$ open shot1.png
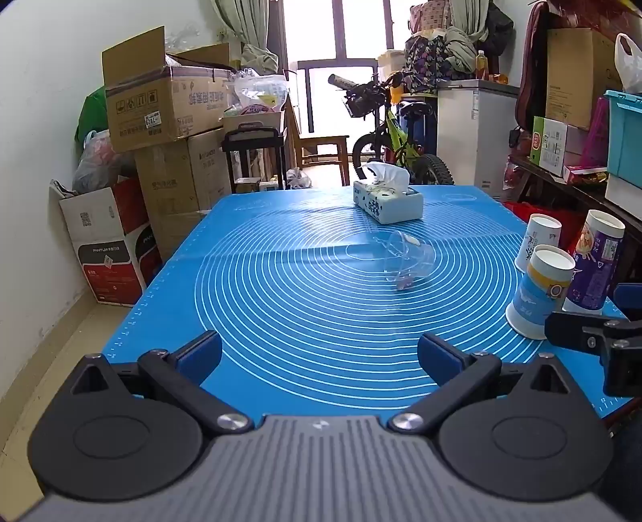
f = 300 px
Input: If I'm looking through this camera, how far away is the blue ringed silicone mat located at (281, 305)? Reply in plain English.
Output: The z-distance from the camera to the blue ringed silicone mat located at (281, 305) is 349 millimetres.
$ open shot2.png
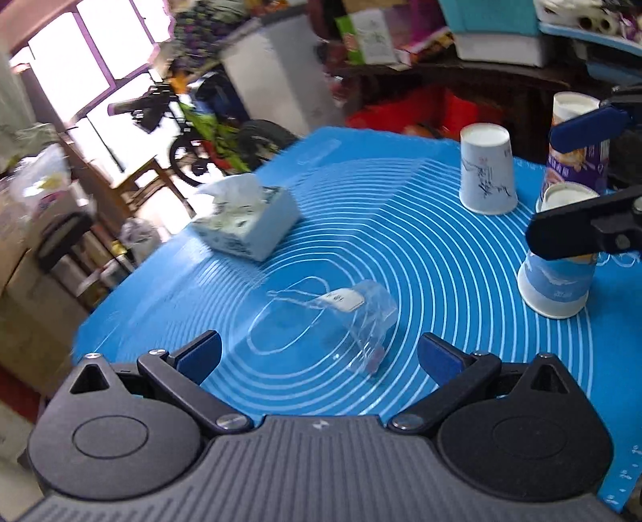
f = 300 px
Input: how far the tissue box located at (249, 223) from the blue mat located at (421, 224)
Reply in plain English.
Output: As the crow flies, the tissue box located at (249, 223) to the blue mat located at (421, 224) is 191 millimetres.
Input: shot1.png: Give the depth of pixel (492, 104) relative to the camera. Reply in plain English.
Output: In camera coordinates, pixel (492, 104) has a depth of 1185 millimetres.
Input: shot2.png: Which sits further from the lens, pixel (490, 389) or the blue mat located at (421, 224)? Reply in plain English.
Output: In terms of distance to the camera, between the blue mat located at (421, 224) and pixel (490, 389) the larger belongs to the blue mat located at (421, 224).
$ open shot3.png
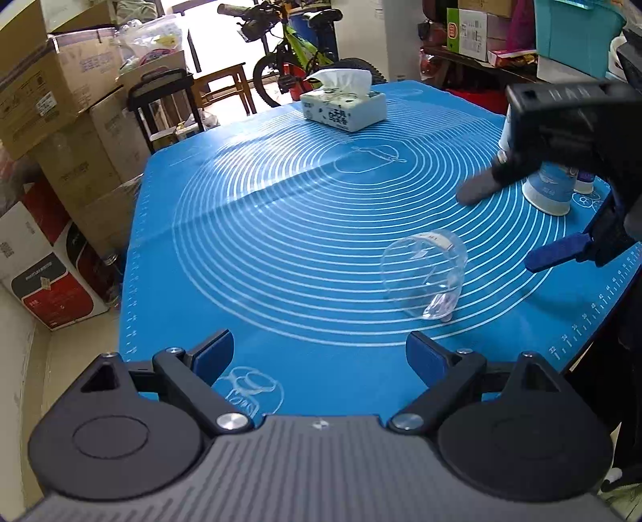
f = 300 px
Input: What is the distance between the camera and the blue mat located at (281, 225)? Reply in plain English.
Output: The distance between the camera and the blue mat located at (281, 225) comes out to 318 millimetres.
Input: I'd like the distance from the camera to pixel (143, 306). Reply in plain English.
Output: Seen from the camera, pixel (143, 306) lies at a depth of 266 millimetres.
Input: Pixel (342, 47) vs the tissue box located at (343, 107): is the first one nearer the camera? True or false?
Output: false
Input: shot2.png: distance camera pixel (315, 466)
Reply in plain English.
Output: The distance from the camera to pixel (315, 466) is 46 millimetres.
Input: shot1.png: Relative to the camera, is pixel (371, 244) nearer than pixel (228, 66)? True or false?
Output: true
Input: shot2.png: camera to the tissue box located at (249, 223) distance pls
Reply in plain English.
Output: From where the picture was taken, the tissue box located at (249, 223) is about 333 millimetres away.
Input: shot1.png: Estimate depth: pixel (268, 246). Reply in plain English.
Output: The camera sees pixel (268, 246) at a depth of 482 millimetres.
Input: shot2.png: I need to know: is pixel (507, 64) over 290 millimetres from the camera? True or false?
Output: true
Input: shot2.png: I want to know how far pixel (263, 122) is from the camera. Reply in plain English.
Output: The distance between the lens and pixel (263, 122) is 727 millimetres.
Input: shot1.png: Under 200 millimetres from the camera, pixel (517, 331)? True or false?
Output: false
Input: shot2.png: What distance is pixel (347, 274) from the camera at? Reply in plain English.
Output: From the lens, pixel (347, 274) is about 297 millimetres away.
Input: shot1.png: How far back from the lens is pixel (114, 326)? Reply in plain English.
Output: Along the camera's viewing axis, pixel (114, 326) is 992 millimetres out.
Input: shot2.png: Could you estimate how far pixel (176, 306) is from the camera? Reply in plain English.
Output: The camera sees pixel (176, 306) at a depth of 362 millimetres.
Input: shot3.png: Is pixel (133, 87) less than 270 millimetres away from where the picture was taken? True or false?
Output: false
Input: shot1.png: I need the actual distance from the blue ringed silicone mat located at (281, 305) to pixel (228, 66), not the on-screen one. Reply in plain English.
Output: The real-world distance between the blue ringed silicone mat located at (281, 305) and pixel (228, 66) is approximately 1126 millimetres.
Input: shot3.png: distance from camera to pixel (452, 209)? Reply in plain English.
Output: The camera is separated from pixel (452, 209) by 299 millimetres.
